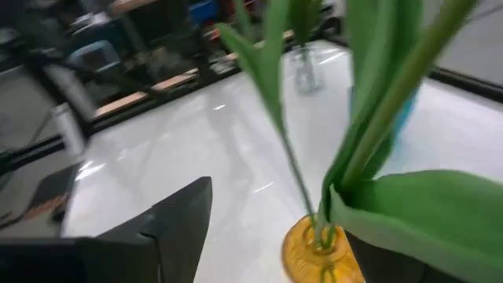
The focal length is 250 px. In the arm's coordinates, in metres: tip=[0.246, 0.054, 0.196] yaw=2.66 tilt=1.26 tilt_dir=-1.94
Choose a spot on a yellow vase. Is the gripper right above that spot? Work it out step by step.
Yellow vase: pixel (317, 266)
Spot straight below the gripper: below the picture
Error right in the picture ≈ 0.001 m
Error up in the picture ≈ 0.014 m
Picture right, in the arm's axes = (cos(yaw), sin(yaw)) = (cos(2.66), sin(2.66)) = (-0.886, 0.463)
Picture up, in the arm's axes = (-sin(yaw), cos(yaw)) = (-0.463, -0.886)
Move = error right × picture right + error up × picture up = 0.001 × (-0.886, 0.463) + 0.014 × (-0.463, -0.886) = (-0.007, -0.012) m
New position = tip + move = (0.246, 0.054) + (-0.007, -0.012) = (0.239, 0.042) m
Length of the move = √((-0.007)² + (-0.012)²) = 0.014 m
Lined up (within 0.02 m)? 0.014 < 0.02, so yes
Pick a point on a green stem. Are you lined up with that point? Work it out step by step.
Green stem: pixel (398, 91)
Spot straight below the gripper: below the picture
Error right in the picture ≈ 0.046 m
Error up in the picture ≈ -0.008 m (measured parallel to the ground, though from here the point appears above the landing spot)
Picture right, in the arm's axes = (cos(yaw), sin(yaw)) = (cos(2.66), sin(2.66)) = (-0.886, 0.463)
Picture up, in the arm's axes = (-sin(yaw), cos(yaw)) = (-0.463, -0.886)
Move = error right × picture right + error up × picture up = 0.046 × (-0.886, 0.463) + (-0.008) × (-0.463, -0.886) = (-0.037, 0.028) m
New position = tip + move = (0.246, 0.054) + (-0.037, 0.028) = (0.209, 0.082) m
Length of the move = √((-0.037)² + 0.028²) = 0.046 m
Lined up (within 0.02 m)? 0.046 ≥ 0.02, so no
